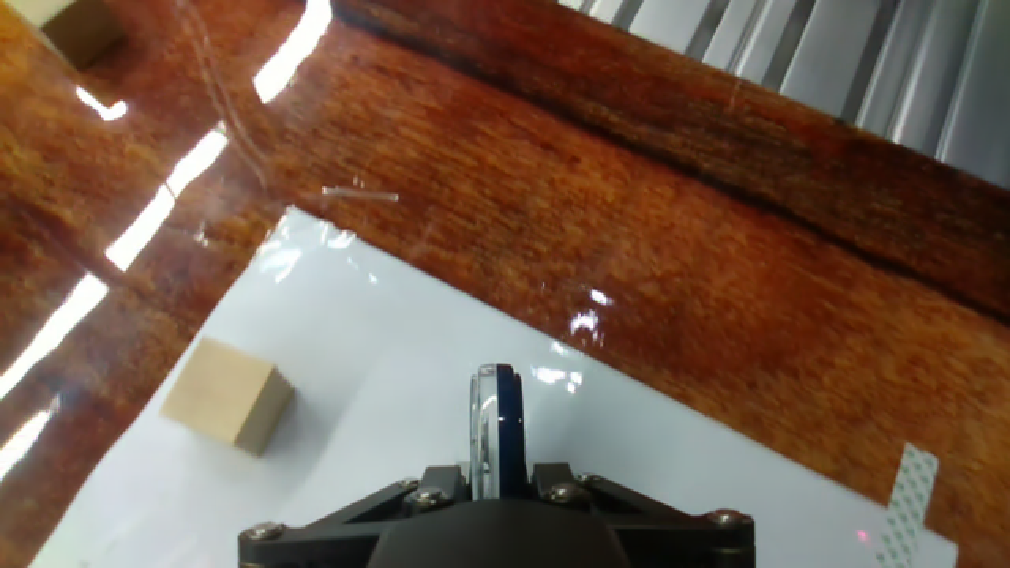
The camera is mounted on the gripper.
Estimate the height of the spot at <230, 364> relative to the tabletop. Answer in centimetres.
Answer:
3.0
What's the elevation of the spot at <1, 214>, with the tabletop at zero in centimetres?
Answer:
0.0
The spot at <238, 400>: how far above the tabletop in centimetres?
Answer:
3.0
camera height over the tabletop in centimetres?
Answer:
28.1
